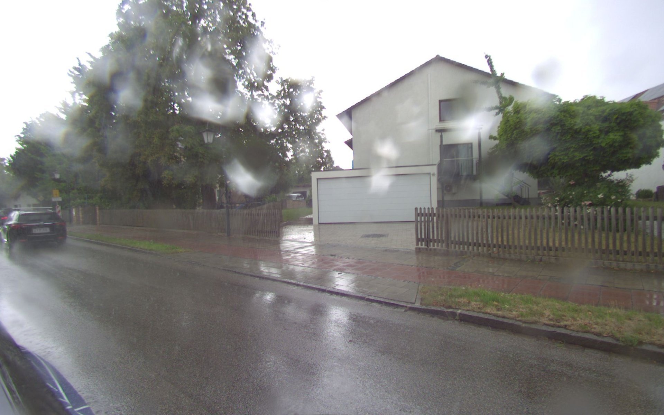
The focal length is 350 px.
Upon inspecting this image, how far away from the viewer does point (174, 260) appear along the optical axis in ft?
32.3

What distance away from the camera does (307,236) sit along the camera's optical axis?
43.8 ft

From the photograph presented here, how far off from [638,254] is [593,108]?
5.28 meters

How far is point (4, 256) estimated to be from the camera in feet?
37.2

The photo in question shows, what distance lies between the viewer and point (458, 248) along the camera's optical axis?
27.3ft

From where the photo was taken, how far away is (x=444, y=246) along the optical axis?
8.53m

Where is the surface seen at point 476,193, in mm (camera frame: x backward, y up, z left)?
(-21227, 771, -9224)

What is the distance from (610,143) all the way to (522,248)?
4.28 metres

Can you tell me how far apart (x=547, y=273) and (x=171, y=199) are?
21787 millimetres

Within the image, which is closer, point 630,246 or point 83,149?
point 630,246

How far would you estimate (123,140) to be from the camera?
69.0ft

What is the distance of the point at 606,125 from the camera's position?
9080 millimetres

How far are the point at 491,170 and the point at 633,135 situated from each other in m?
8.16

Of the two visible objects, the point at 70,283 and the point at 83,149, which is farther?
the point at 83,149

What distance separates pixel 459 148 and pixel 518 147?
10.8m

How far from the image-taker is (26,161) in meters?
35.6

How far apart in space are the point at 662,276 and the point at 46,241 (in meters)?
17.1

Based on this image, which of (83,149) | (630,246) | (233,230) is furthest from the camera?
(83,149)

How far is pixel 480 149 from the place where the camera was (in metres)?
19.4

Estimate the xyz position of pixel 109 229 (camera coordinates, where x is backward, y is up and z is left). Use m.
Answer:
(-21.37, -1.42, 13.44)

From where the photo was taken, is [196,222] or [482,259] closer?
[482,259]

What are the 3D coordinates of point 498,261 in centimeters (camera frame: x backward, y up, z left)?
(-741, -116, -369)

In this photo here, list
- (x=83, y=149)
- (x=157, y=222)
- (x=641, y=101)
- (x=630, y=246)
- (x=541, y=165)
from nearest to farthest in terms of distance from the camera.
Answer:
1. (x=630, y=246)
2. (x=641, y=101)
3. (x=541, y=165)
4. (x=157, y=222)
5. (x=83, y=149)
